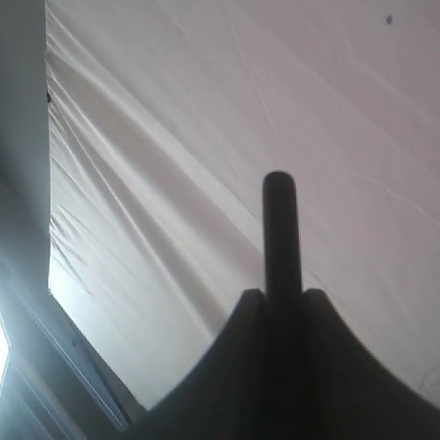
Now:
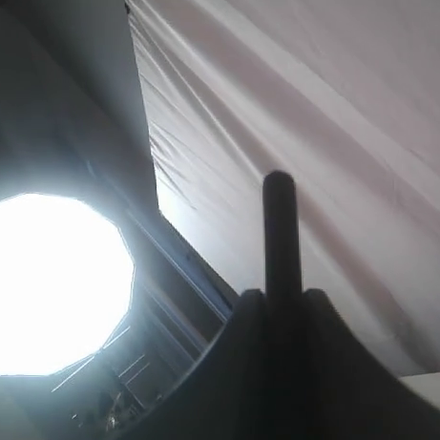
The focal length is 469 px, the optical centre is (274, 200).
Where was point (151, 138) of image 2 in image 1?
[52, 218]
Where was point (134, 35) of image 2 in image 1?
[51, 122]
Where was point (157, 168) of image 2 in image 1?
[54, 247]
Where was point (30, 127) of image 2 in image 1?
out of view
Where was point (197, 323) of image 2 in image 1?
[75, 415]
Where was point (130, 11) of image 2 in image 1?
[51, 101]
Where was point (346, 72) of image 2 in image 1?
[260, 198]
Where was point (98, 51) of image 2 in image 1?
[5, 118]
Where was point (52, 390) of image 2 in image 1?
out of view
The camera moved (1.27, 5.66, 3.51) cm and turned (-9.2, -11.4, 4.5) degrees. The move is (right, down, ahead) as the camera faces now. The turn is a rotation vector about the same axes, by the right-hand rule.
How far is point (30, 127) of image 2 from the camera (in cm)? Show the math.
Same point in image 1: out of view, so can't triangulate
Depth by eye ≈ 332.2 cm
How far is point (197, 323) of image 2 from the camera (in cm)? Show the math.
Same point in image 1: (75, 415)
Lens distortion: small
Without the rotation = (75, 415) rotated by (9.2, 11.4, -4.5) degrees = (198, 330)
Disparity in y = 330 - 323 = 7 px, too small to triangulate
Depth by eye ≈ 359.1 cm
